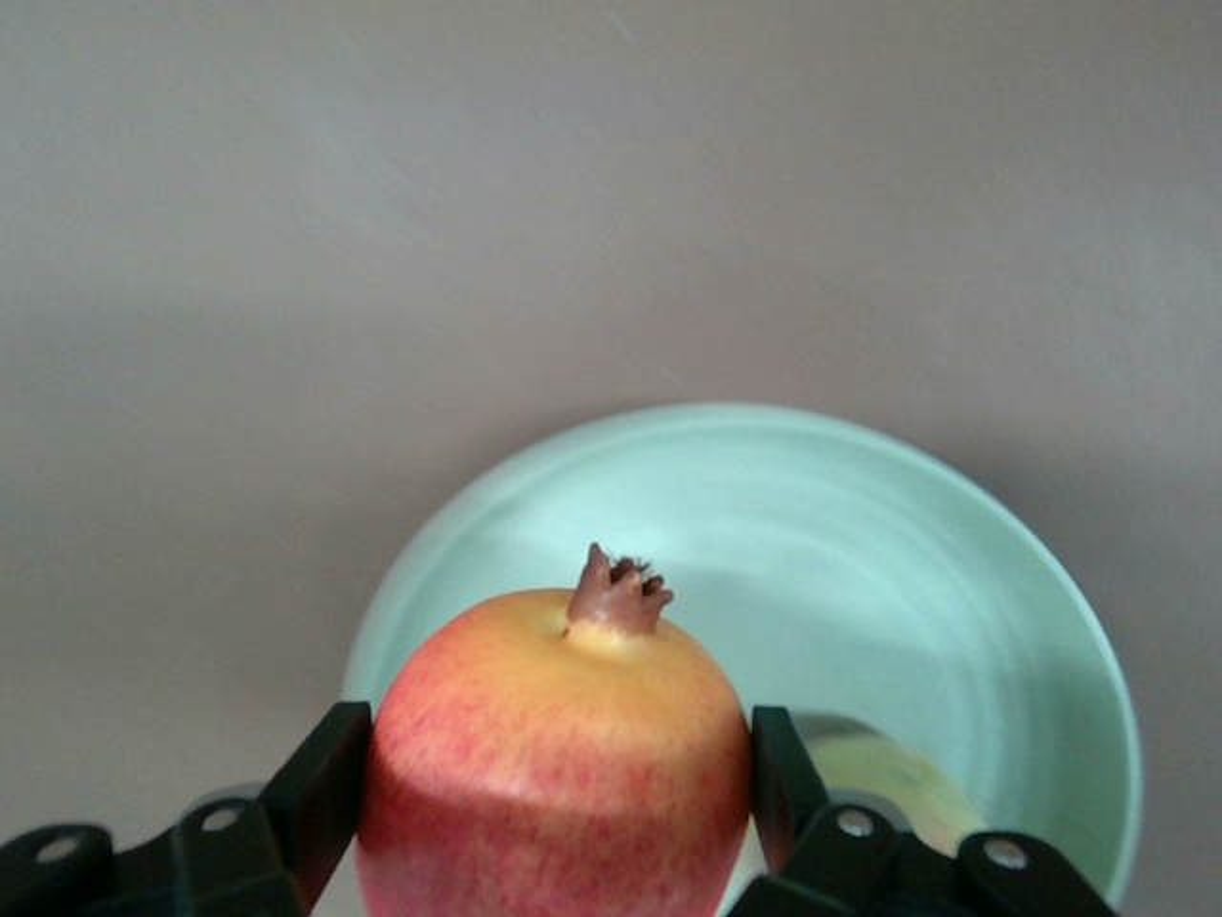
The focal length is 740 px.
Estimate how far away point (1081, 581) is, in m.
0.221
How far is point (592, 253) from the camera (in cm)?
22.0
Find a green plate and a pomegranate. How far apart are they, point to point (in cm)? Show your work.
Green plate: at (860, 554), depth ≈ 22.2 cm
Pomegranate: at (552, 746), depth ≈ 12.2 cm
Offset in the image plane ≈ 8.6 cm
Depth offset = 22.2 − 12.2 = 10.0 cm
Total distance = √(offset in the image plane² + depth offset²) = √(8.6² + 10.0²) = 13.2 cm
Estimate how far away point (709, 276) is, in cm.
21.7
